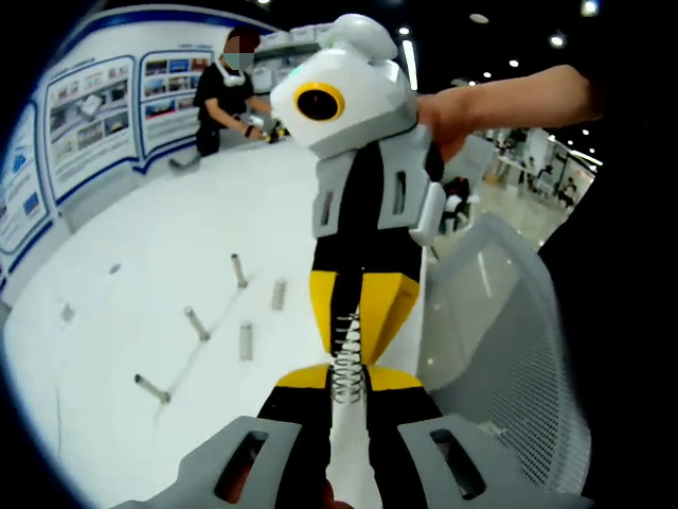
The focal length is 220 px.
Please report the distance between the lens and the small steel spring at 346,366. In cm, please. ~10.8cm
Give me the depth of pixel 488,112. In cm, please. ~13.0cm
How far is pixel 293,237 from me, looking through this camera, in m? ~0.433m
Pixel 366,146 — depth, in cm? ~12.6cm
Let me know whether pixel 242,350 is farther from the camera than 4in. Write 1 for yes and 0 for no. 1
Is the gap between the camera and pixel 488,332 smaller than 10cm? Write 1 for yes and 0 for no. 0
